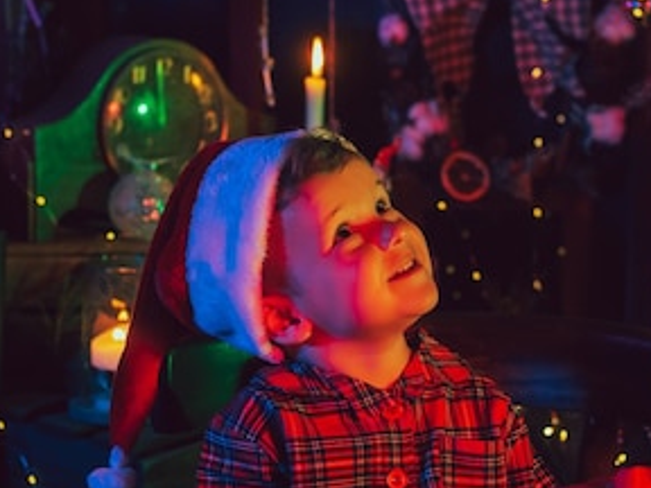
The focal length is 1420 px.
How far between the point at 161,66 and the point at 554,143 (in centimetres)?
157

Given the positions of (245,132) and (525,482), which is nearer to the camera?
(525,482)

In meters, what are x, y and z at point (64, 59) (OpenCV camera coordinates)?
(-0.90, -0.63, 4.95)

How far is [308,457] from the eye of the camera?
7.21ft

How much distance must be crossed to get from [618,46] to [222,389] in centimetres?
265

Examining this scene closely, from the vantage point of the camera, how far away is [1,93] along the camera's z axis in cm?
495

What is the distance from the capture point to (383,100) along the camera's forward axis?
5494mm

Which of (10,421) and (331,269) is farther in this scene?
(10,421)

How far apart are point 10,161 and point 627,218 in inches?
87.7

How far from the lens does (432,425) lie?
230cm

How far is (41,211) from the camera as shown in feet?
14.7

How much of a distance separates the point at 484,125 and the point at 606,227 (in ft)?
2.03

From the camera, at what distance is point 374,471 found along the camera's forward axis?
2.23 metres

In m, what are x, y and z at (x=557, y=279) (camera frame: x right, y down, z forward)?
(0.89, 0.13, 5.40)

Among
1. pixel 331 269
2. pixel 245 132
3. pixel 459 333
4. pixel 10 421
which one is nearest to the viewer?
pixel 331 269

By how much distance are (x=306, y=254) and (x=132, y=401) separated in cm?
36

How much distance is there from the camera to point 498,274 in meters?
5.45

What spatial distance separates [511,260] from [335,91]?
100cm

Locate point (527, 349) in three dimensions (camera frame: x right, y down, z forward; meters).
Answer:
(0.38, 0.20, 2.65)

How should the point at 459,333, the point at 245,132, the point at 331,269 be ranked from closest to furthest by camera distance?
the point at 331,269
the point at 459,333
the point at 245,132

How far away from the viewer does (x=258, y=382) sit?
2277 mm

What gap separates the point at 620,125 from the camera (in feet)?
16.8

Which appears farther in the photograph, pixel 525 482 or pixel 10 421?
pixel 10 421
